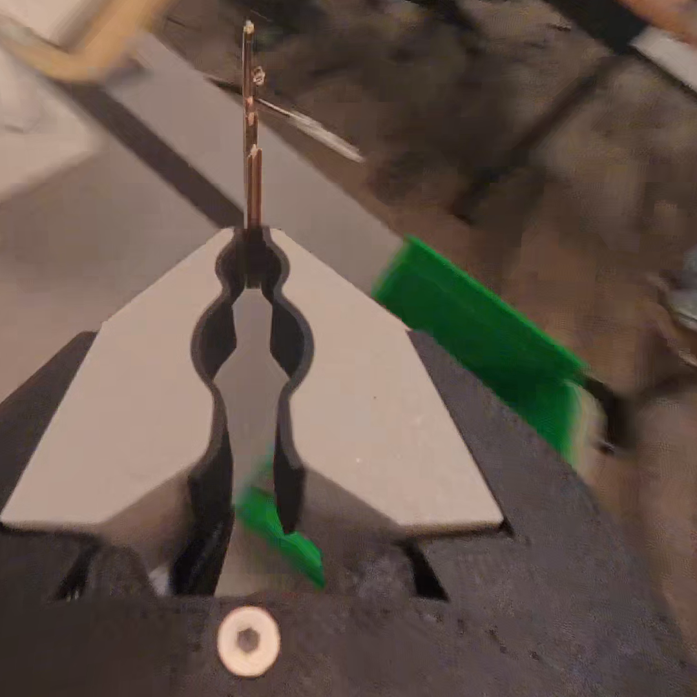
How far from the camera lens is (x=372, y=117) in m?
2.020

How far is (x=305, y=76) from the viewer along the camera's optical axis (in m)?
1.935

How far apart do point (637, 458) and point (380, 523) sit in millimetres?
1965

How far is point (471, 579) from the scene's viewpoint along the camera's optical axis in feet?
0.215

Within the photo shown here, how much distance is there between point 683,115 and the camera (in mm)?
3675

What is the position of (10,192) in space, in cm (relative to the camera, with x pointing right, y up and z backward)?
(-31.8, 14.6, -42.4)

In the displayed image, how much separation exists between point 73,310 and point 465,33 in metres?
2.630

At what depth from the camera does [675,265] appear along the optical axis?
257.9cm

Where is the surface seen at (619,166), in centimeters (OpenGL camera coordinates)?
(133.0, 95.1, -283.8)

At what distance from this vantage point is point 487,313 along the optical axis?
0.546 m

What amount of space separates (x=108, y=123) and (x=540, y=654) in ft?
2.006

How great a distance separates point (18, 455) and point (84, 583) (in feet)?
0.069

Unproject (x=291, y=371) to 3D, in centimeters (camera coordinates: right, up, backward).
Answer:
(-1.3, -0.4, -10.7)

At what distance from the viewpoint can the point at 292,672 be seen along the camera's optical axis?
0.169ft

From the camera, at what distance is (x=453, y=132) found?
2249mm

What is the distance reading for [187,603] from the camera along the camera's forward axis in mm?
54
